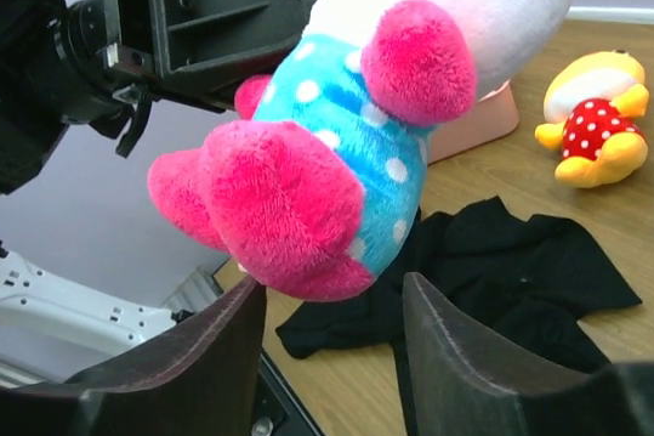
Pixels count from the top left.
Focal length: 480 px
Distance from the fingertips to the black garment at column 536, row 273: 42.2 centimetres.
